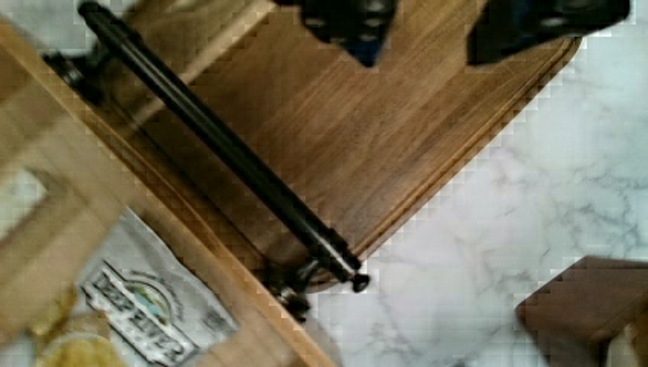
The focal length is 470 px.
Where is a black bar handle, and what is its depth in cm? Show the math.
Position in the image: (327, 246)
Opposite edges: (216, 153), (234, 134)
Apparent span = √((234 - 216)² + (153 - 134)²) = 26 px
Real span ≈ 1.9 cm
Distance = focal length × real span / apparent span = 470 × 1.9 / 26 = 34.3 cm
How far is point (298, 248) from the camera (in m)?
0.408
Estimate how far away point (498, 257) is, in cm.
42.7
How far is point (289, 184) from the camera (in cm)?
41.4
